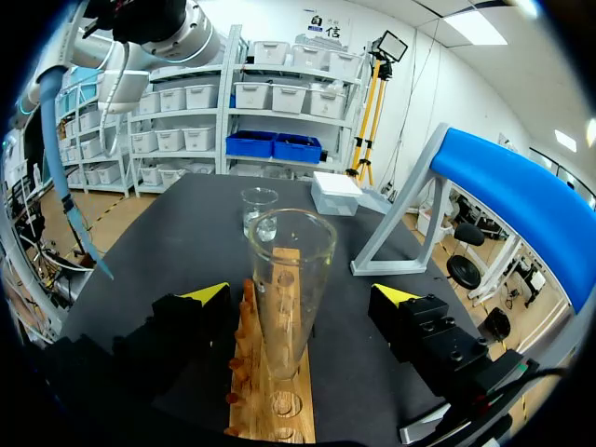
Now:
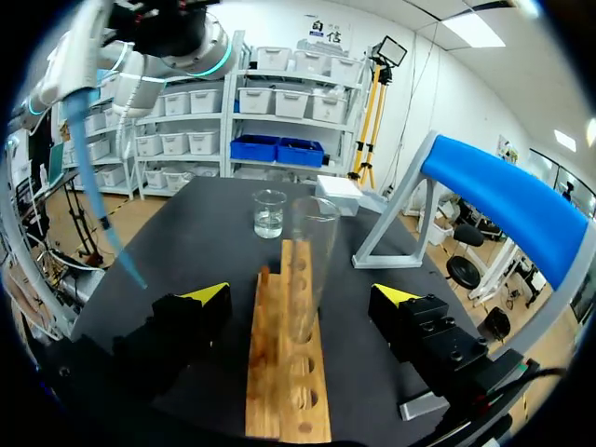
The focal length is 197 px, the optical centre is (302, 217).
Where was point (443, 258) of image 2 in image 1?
[443, 257]
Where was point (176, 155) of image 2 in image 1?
[171, 152]
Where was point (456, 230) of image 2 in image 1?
[457, 229]
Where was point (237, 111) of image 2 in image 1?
[233, 106]
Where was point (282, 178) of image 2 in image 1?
[279, 174]
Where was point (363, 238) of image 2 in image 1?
[364, 242]
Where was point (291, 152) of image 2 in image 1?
[287, 148]
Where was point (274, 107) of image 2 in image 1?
[271, 102]
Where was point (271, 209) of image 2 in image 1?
[261, 210]
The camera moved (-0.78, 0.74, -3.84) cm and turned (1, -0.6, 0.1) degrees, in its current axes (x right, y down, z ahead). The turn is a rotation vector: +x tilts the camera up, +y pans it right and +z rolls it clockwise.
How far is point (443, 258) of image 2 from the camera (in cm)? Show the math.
In image 1: (443, 257)
Lens distortion: too large to triangulate
Depth by eye ≈ 169.4 cm
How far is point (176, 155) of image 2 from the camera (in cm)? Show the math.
In image 1: (171, 152)
Lens distortion: too large to triangulate
Depth by eye ≈ 162.6 cm
